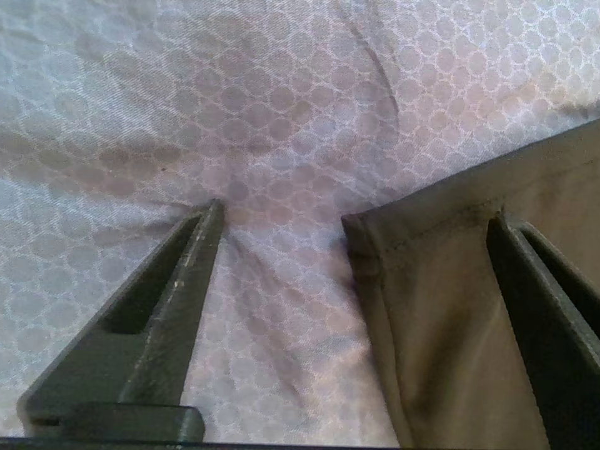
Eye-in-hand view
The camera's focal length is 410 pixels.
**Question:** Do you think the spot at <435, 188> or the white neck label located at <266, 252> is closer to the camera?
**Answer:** No white neck label in view, so I can't say.

**Question:** How distant is the spot at <368, 361> from the spot at <498, 200>?
**Answer:** 6.5 cm.

**Question:** The spot at <365, 415> is how far from the sheet located at <111, 94>?
**Answer:** 11.6 cm.

